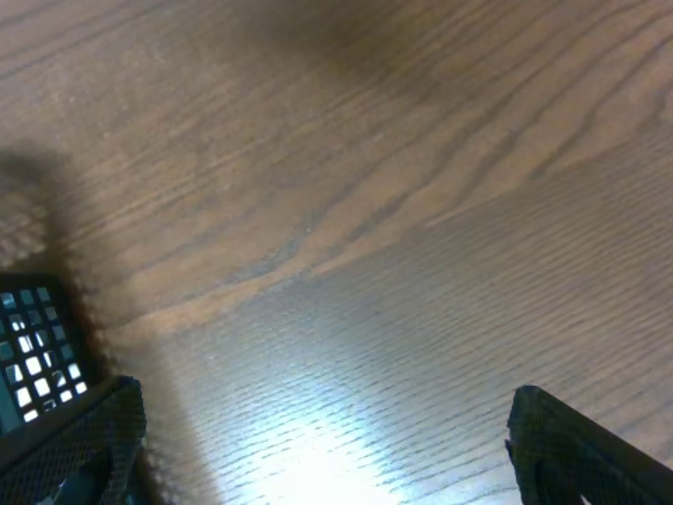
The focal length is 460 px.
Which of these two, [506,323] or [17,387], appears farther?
[506,323]

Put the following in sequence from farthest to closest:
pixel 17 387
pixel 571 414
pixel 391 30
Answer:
pixel 391 30 > pixel 17 387 > pixel 571 414

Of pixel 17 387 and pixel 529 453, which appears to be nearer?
pixel 529 453

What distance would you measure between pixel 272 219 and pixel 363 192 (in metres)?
0.058

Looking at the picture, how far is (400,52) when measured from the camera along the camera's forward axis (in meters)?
0.268

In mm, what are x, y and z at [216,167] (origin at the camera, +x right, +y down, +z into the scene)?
(-74, -52, 278)

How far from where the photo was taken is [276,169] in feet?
0.905

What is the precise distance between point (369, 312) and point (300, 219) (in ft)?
0.229

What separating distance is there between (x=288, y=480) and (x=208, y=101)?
241 mm

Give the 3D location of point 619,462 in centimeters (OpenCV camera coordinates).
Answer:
(4.0, 3.0, 6.5)

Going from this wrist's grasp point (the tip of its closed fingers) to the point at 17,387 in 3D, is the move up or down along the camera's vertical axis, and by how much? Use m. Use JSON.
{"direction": "down", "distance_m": 0.030}

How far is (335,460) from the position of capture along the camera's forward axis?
0.282 m

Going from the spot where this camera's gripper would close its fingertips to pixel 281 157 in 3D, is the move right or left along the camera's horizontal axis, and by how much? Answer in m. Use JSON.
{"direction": "left", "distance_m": 0.031}

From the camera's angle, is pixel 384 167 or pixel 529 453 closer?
pixel 529 453

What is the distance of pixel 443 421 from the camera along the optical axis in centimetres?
27.7

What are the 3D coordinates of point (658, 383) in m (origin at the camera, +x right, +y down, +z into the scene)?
(0.186, 0.076, 0.267)

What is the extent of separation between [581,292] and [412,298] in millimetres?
97

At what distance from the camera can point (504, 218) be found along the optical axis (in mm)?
269

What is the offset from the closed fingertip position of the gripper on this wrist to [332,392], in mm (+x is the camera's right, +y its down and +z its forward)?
(1, 51, 185)

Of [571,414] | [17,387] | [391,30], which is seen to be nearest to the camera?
[571,414]

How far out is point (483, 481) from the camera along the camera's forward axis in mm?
277

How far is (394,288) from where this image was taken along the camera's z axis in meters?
0.275

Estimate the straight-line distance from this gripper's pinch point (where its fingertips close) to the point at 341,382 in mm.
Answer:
190

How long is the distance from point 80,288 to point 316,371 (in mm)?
160

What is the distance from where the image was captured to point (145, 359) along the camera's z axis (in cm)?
28.6

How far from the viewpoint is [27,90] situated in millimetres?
284
